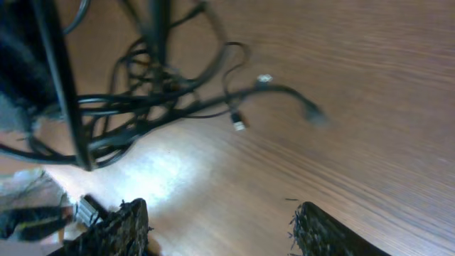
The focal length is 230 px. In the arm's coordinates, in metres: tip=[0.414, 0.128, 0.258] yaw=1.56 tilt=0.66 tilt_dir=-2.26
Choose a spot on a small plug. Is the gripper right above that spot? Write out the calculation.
Small plug: at (237, 118)
Spot straight below the gripper: (324, 147)
Error right in the image ≈ -0.140 m
Error up in the image ≈ 0.040 m
Image right, in the arm's axes = (cos(yaw), sin(yaw)) = (cos(1.56), sin(1.56)) = (0.011, 1.000)
Image up, in the arm's axes = (-sin(yaw), cos(yaw)) = (-1.000, 0.011)
Move = error right · image right + error up · image up = -0.140 · (0.011, 1.000) + 0.040 · (-1.000, 0.011) = (-0.042, -0.140) m
New position = tip + move = (0.414, 0.128) + (-0.042, -0.140) = (0.372, -0.012) m
Length of the move = √((-0.042)² + (-0.140)²) = 0.146 m
Lined up (within 0.02 m)? 0.146 ≥ 0.02, so no
